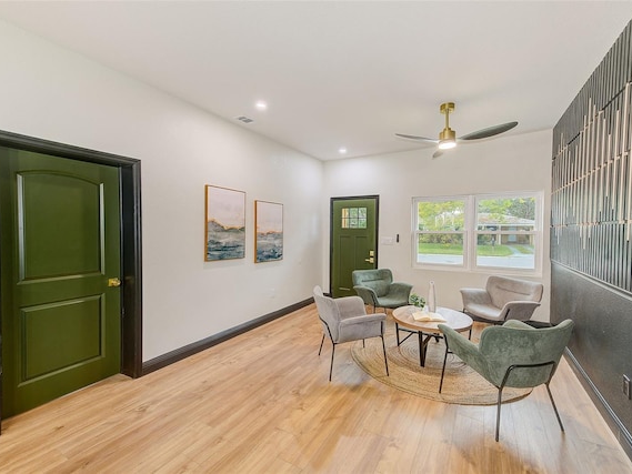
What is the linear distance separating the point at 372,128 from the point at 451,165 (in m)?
1.66

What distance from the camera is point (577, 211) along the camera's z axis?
2950 mm

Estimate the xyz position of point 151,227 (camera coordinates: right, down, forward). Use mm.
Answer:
(-1713, -105, 3083)

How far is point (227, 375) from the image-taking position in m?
2.99

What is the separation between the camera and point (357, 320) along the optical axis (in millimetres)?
2881

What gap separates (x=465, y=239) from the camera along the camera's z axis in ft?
15.4

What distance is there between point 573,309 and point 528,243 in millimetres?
1538

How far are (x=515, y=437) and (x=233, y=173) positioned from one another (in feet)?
13.2

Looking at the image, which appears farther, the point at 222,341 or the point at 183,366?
the point at 222,341

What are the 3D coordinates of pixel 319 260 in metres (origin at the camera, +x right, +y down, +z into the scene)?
(0.08, 0.49, 6.02)

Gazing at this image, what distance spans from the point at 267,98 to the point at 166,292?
7.95 ft

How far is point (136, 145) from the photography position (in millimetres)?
2940

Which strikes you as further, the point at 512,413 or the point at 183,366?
the point at 183,366

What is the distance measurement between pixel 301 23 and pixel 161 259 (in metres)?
2.61

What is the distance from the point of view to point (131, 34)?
227cm

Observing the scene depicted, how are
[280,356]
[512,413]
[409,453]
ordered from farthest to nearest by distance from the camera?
[280,356]
[512,413]
[409,453]

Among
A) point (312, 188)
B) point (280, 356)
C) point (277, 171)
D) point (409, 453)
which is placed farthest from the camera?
point (312, 188)

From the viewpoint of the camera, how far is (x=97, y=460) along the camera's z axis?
1.93m

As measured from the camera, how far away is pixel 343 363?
10.6ft

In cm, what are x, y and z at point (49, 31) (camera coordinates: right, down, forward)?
(-203, -157, 228)

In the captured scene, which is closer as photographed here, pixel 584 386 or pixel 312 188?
pixel 584 386

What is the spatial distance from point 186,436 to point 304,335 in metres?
2.09

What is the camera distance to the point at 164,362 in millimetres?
3167
